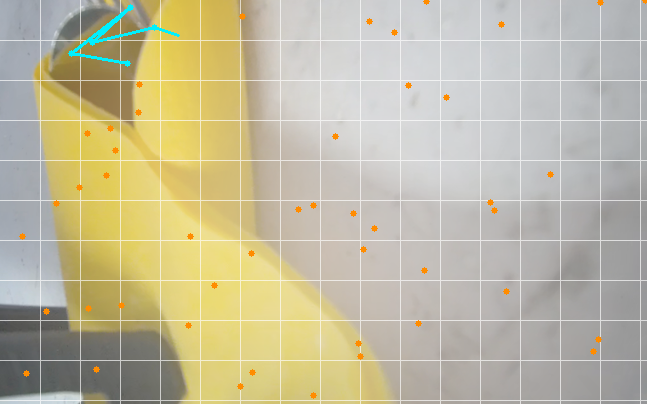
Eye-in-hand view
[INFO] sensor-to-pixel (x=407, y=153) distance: 6.9 cm
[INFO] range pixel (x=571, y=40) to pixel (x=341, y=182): 3.3 cm
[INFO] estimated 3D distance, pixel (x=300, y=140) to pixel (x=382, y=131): 1.6 cm
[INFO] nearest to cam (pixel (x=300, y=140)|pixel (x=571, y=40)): pixel (x=571, y=40)
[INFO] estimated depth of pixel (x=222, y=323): 7.4 cm
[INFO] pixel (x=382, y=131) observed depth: 7.1 cm
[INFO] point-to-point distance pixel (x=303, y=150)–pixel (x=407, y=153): 1.9 cm
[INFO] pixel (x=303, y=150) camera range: 8.0 cm
